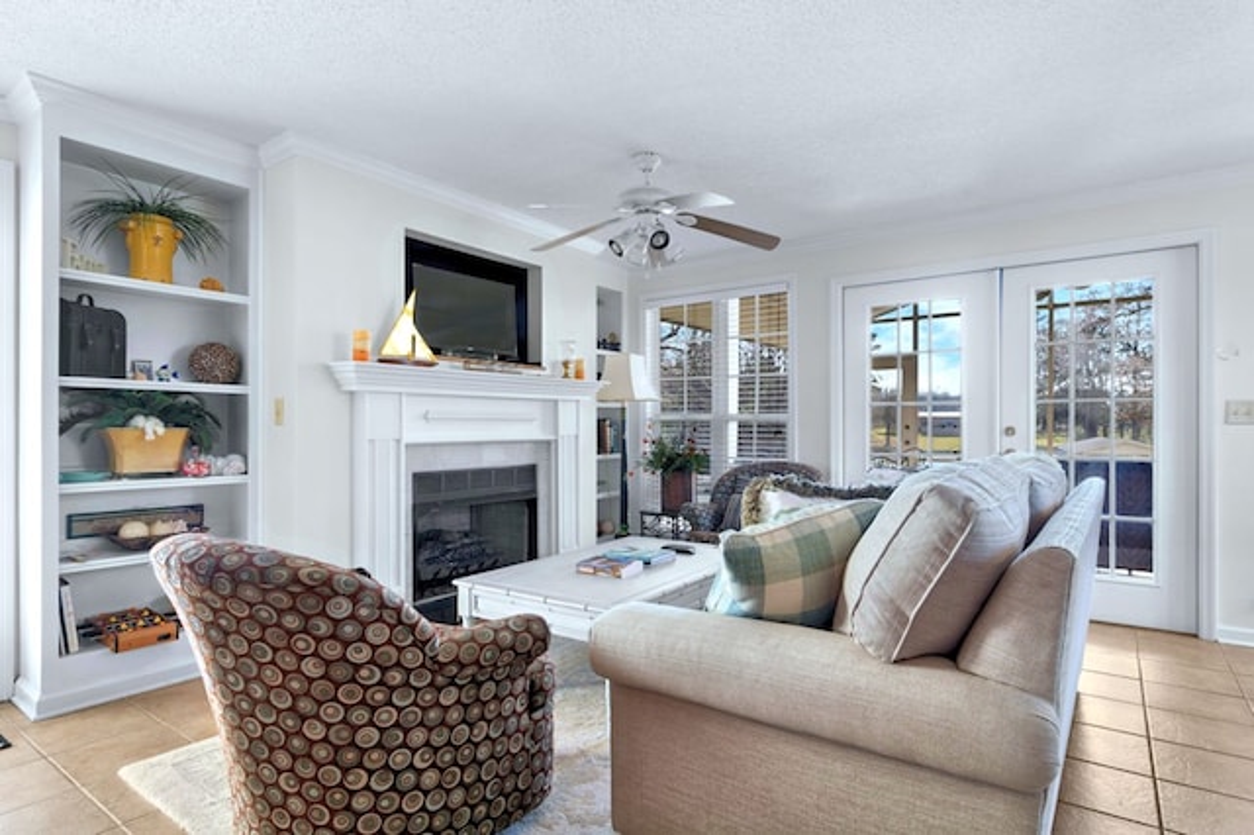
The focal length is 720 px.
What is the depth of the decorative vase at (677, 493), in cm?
541.4
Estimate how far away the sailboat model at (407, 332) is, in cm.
349.8
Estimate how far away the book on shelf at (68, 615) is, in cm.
280.9
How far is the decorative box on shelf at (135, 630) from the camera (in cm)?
298.2
